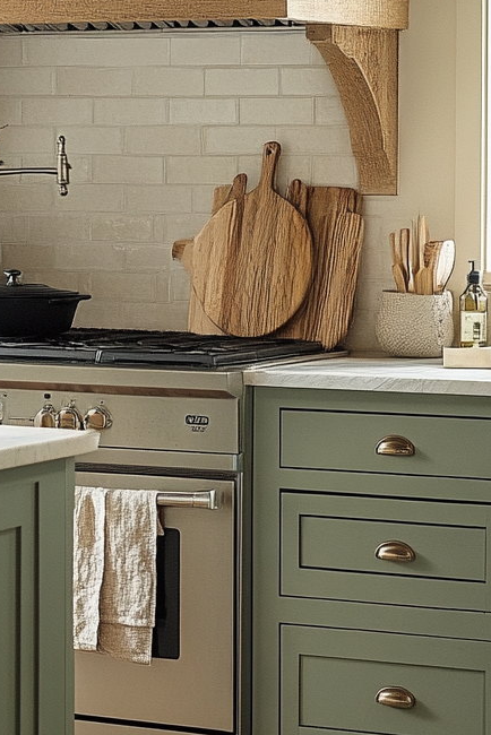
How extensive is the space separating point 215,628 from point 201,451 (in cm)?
41

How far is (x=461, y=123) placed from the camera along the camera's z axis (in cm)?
507

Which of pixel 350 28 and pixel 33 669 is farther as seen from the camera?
pixel 350 28

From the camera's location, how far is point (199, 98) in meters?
5.32

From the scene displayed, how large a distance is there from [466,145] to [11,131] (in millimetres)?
1344

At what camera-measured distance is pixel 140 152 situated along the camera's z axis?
540cm

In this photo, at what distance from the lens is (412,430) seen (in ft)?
14.8

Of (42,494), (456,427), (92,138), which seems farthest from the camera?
(92,138)

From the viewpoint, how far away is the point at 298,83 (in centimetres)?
521

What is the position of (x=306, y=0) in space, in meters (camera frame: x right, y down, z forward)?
(0.14, -0.86, 4.58)

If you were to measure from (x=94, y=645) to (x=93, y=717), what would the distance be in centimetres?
20

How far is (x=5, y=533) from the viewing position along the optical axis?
10.2ft

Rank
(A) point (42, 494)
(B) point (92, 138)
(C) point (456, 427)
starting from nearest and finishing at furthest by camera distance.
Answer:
(A) point (42, 494) < (C) point (456, 427) < (B) point (92, 138)

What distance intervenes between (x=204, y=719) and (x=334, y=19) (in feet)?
5.53

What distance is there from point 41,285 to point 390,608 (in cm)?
137

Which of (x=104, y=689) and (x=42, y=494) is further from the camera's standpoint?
(x=104, y=689)

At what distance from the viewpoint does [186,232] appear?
536cm

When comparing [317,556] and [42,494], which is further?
[317,556]

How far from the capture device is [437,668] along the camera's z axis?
452 centimetres

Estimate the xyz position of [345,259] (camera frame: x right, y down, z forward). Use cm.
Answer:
(26, -28, 517)

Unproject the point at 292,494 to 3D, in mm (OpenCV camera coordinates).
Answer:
(108, 295, 4617)

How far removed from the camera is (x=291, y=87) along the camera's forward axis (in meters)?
5.22

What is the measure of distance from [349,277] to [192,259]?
0.43 m
